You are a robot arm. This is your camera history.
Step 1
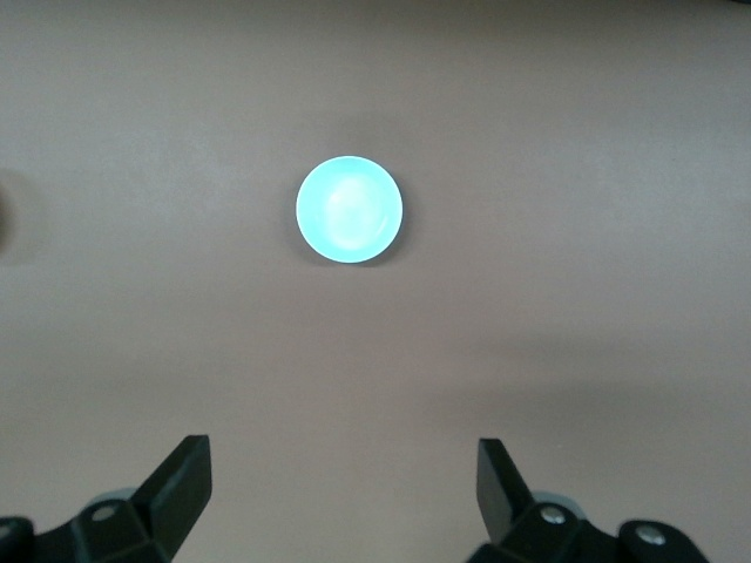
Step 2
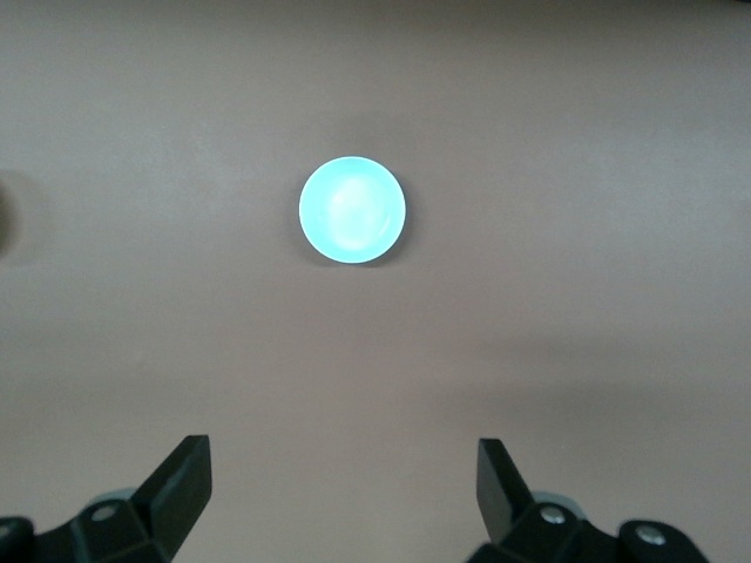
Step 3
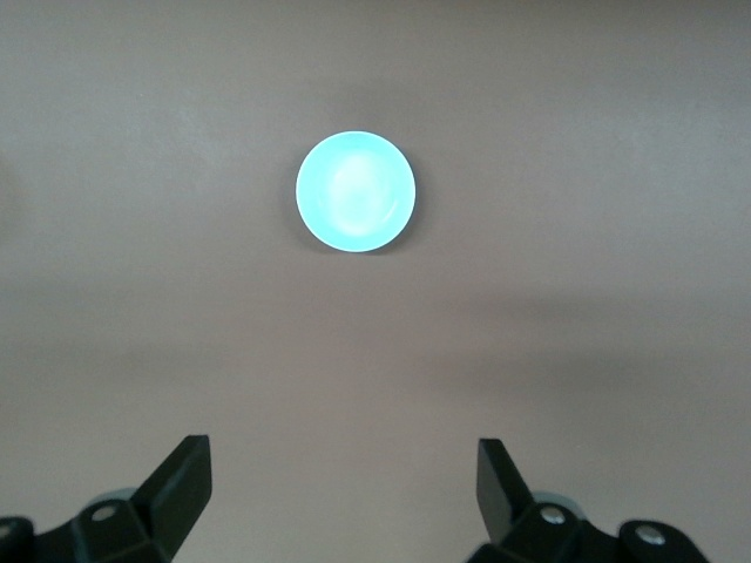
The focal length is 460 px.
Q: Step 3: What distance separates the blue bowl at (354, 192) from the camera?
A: 48.5 centimeters
